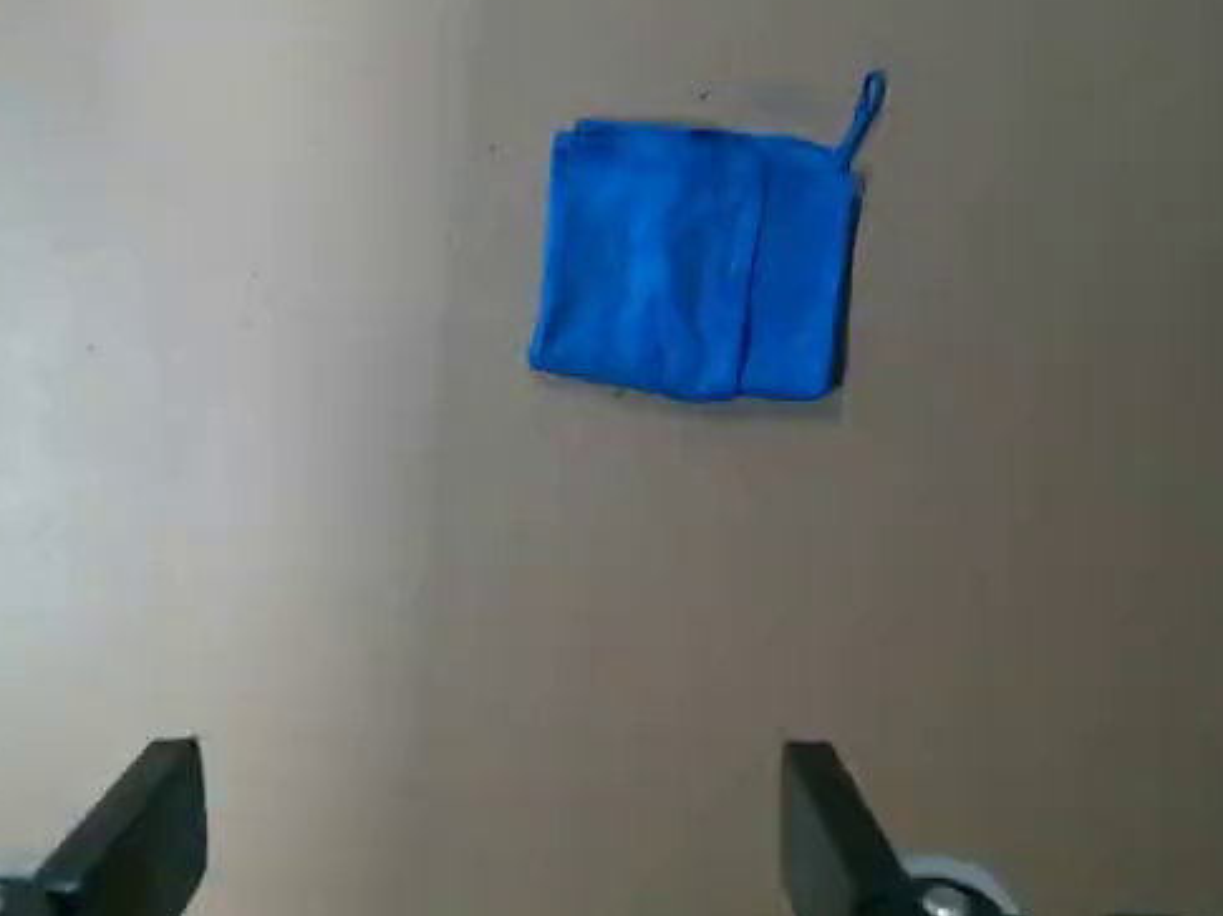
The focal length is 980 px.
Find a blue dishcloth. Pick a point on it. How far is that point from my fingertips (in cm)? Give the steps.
Where the fingertips would meet: pixel (499, 750), depth ≈ 15.6 cm
Blue dishcloth: pixel (697, 246), depth ≈ 55.4 cm
Ahead = object depth - fingertip depth = 55.4 - 15.6 = 39.8 cm
Right of the fingertips ≈ 9.0 cm
Down from the fingertips ≈ -14.6 cm
Distance = √(ahead² + right² + down²) = √(39.8² + 9.0² + (-14.6)²) = 43.3 cm
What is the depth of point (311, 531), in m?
0.591
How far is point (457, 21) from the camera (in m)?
0.545
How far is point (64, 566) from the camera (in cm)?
59.8
